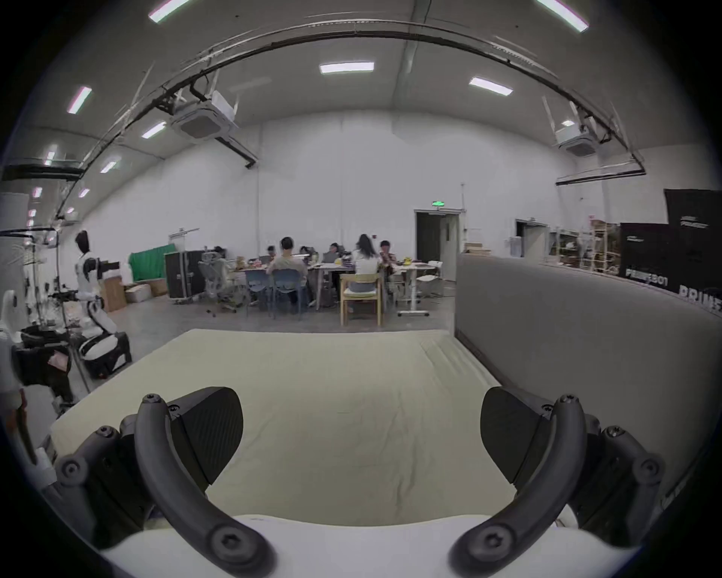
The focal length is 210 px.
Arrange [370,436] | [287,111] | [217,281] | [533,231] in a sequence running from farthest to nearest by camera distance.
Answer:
[533,231], [287,111], [217,281], [370,436]

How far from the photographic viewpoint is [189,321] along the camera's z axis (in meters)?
3.027

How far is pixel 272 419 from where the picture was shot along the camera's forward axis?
60.7cm

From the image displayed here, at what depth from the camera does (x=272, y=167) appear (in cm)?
549.3

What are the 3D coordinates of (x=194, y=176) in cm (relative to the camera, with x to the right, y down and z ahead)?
(-591.8, -402.2, 539.5)

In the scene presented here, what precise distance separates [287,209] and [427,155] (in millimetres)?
4479

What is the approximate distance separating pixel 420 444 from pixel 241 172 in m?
7.595

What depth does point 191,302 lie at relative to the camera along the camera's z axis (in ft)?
14.387

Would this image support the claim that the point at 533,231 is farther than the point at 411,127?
Yes

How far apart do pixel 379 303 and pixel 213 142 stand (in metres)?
7.987

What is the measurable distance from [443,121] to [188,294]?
29.191ft

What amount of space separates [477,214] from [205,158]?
941.1 cm

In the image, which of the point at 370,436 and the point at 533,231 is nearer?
the point at 370,436

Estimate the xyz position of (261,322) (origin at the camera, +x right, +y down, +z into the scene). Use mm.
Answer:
(-1539, 510, 3094)

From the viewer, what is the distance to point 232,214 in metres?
5.742

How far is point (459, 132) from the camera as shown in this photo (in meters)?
5.239

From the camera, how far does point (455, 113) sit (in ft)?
16.176

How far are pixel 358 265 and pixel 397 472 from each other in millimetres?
2602

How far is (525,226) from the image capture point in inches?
257.25

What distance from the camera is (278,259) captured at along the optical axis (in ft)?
9.670

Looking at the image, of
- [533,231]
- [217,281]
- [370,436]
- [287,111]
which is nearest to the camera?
[370,436]

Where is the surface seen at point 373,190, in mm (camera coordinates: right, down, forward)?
(355, -2824, 5687)
